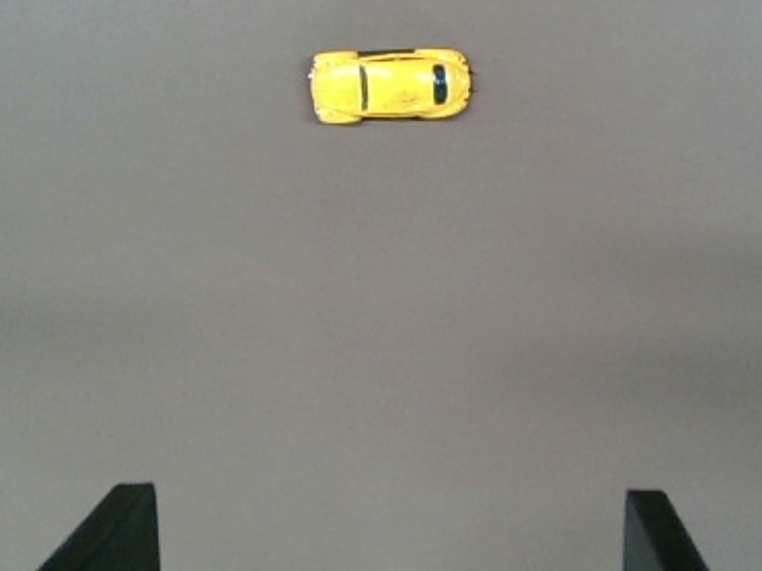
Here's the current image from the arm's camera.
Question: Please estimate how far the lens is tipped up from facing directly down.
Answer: 17°.

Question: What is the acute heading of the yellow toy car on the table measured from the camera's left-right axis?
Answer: 4°.

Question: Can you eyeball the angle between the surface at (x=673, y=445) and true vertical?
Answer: 90°.

